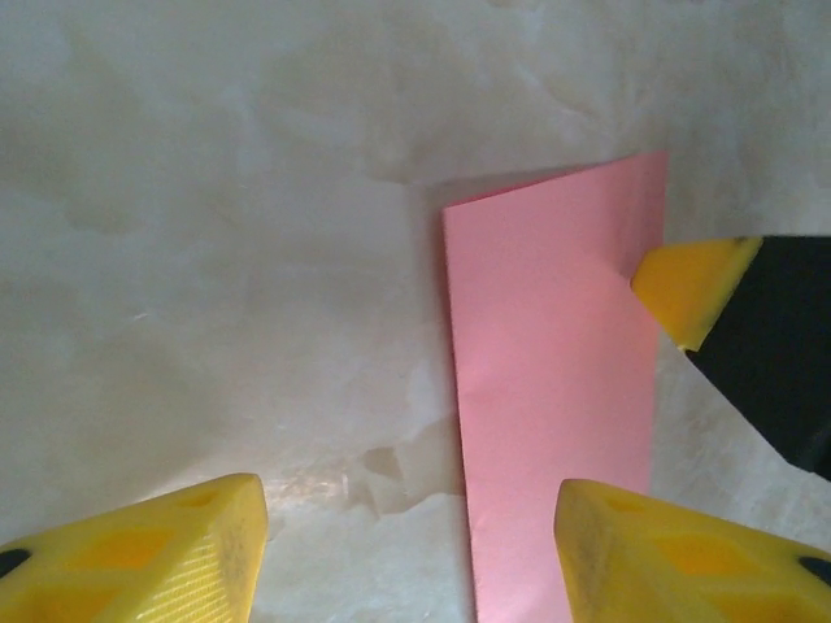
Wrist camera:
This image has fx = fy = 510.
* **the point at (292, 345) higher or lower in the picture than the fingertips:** Higher.
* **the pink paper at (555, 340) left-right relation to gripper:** Right.
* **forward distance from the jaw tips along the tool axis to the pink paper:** 6.8 cm.
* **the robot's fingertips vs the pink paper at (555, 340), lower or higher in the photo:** Lower.
